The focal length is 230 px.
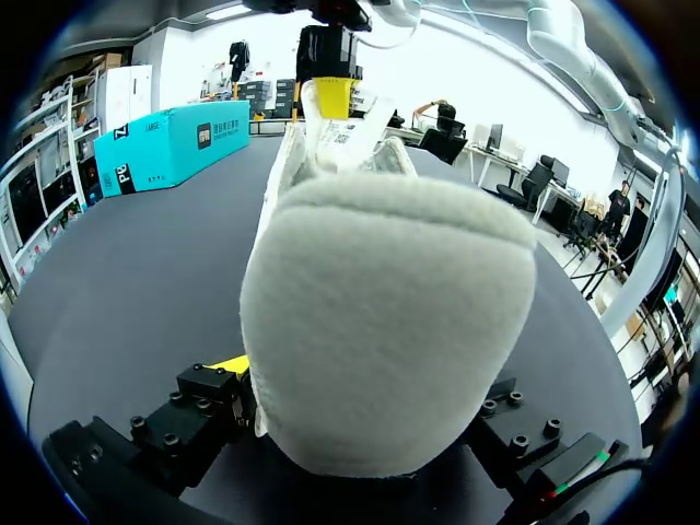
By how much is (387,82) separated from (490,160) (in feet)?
5.464

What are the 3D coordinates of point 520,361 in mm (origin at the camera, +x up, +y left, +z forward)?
(-74, -137, 135)

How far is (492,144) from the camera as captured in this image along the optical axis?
233.6 centimetres

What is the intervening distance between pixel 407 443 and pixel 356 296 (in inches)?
1.79

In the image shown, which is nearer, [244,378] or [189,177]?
[244,378]

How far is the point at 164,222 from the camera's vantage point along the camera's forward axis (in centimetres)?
23.1

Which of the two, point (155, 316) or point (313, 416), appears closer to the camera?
point (313, 416)

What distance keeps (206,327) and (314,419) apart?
0.124m

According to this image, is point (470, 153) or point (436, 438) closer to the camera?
point (436, 438)

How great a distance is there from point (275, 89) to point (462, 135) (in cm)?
216.1

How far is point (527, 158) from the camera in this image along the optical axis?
8.610ft

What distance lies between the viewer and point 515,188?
2577mm

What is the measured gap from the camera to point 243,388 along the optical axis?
0.239 feet

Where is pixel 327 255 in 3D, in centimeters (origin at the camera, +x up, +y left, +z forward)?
(0.2, 0.4, 4.4)

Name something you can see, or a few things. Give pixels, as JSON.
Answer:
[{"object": "tongue", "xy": [350, 138]}]

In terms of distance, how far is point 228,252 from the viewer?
0.659 feet

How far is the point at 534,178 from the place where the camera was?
203.7cm

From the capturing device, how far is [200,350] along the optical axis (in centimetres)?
12.1
